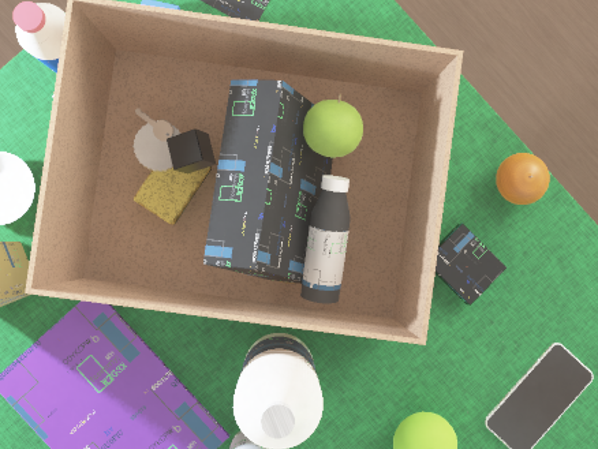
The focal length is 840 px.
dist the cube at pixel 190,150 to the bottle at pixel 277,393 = 0.32 metres.
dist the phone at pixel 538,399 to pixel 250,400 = 0.44 metres.
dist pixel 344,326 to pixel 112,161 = 0.38 metres.
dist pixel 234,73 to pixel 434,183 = 0.32 metres.
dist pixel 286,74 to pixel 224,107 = 0.09 metres.
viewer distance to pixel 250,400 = 0.79 metres.
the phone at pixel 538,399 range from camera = 1.05 metres.
